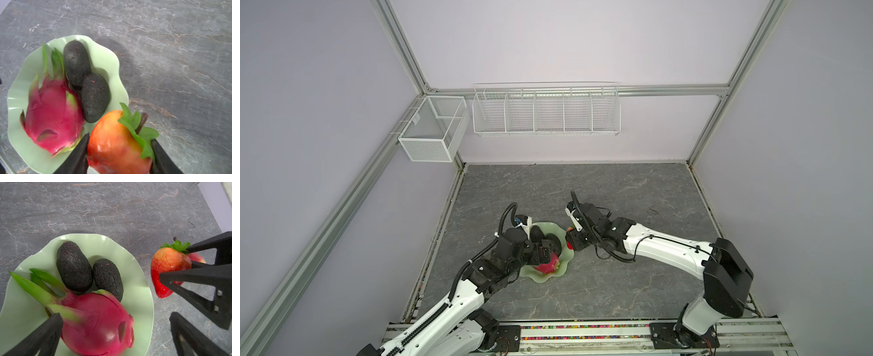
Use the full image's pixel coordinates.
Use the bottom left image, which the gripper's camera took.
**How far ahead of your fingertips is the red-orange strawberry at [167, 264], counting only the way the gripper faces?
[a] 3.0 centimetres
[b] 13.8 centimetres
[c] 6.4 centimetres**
c

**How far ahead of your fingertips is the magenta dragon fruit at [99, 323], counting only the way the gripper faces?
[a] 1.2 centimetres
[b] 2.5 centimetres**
b

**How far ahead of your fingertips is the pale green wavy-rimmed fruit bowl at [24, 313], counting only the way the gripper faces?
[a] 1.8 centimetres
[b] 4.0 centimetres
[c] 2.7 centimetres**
b

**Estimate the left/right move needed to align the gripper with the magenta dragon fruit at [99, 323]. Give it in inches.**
left: 0.6 inches

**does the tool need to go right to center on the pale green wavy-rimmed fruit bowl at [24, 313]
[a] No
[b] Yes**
a

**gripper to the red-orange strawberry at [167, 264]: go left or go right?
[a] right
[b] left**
a

